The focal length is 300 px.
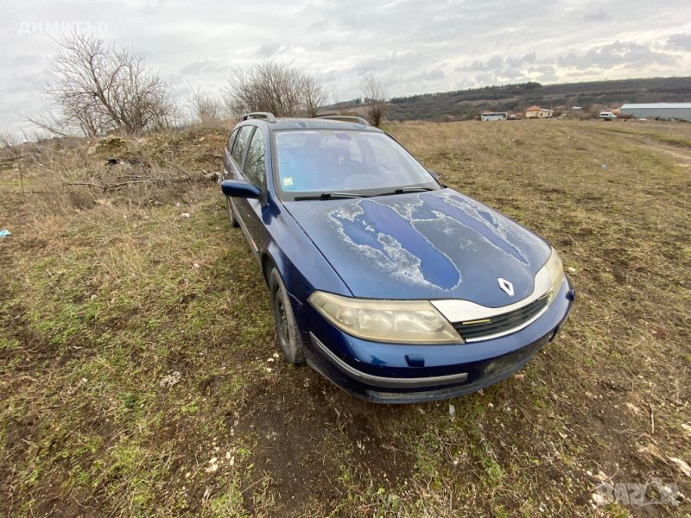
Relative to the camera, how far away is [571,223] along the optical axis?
179 inches

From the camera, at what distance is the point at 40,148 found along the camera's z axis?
8.95 meters

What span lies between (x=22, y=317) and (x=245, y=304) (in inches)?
75.0

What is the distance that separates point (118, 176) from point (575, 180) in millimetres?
10090

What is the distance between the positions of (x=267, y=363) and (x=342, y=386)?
2.67 feet

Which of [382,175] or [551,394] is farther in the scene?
[382,175]

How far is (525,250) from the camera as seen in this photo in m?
1.81

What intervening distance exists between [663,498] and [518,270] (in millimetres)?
1241

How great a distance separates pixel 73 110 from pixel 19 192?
12.1 m

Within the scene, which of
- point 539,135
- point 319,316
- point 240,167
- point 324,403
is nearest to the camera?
point 319,316

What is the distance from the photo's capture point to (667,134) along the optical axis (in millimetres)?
17203

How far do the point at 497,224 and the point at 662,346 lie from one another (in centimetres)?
167

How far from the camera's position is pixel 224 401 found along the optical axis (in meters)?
1.86

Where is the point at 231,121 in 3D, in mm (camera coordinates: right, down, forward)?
(-4823, -5806, 12602)

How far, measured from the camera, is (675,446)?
1639 mm

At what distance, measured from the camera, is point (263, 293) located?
2.86m

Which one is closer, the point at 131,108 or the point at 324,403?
the point at 324,403

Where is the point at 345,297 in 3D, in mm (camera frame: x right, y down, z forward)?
(2, 181, 1405)

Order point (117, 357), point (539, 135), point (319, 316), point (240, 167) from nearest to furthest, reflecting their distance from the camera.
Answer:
1. point (319, 316)
2. point (117, 357)
3. point (240, 167)
4. point (539, 135)

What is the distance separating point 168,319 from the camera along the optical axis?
2570mm

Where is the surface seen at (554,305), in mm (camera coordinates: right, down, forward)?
(1181, 261, 1687)

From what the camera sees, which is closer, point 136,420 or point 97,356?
point 136,420

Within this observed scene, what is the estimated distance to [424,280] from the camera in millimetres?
1473
